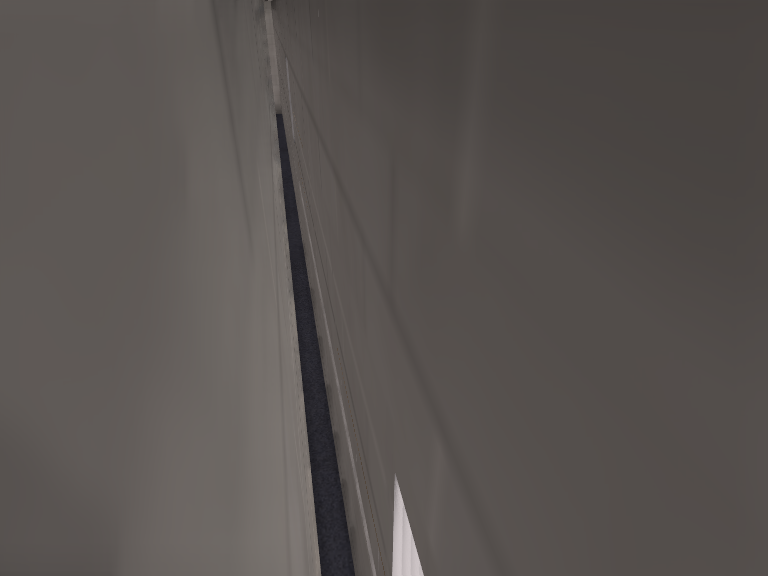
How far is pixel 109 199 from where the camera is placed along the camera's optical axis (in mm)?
76

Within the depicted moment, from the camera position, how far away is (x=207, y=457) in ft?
0.41

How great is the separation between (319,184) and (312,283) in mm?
1947

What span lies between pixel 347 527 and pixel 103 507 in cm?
270.1

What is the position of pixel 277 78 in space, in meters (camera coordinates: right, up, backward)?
(-2.587, 5.089, -11.369)

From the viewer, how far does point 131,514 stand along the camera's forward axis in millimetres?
71

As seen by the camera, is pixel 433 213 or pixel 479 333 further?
pixel 433 213

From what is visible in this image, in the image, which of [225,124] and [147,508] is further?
[225,124]

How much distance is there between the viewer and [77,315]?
0.198ft

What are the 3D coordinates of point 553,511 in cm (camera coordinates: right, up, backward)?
(9.8, -13.0, -27.1)

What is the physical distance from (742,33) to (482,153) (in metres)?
0.18

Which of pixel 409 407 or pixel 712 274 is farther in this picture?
pixel 409 407

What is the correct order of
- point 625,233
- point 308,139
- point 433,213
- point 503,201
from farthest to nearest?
point 308,139 → point 433,213 → point 503,201 → point 625,233

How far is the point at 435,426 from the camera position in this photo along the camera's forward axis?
0.51 m

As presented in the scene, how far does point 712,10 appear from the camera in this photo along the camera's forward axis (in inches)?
5.58

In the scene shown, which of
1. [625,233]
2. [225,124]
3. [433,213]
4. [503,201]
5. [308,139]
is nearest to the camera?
[625,233]

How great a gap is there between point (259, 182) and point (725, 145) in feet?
1.55

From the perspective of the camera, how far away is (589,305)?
217mm

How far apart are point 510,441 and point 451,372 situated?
118mm

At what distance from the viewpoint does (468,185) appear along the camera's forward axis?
0.34 meters

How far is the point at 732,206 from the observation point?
0.14m

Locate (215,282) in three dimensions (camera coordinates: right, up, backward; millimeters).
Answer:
(-60, 2, -167)

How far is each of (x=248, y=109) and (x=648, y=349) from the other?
1.423ft
